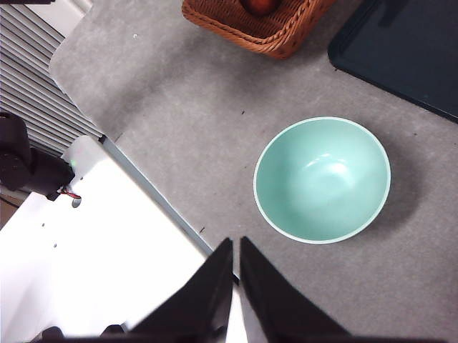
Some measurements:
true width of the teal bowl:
0.119 meters
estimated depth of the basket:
0.353 meters
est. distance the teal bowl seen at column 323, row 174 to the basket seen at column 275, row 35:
0.161 meters
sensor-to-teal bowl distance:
0.338 meters
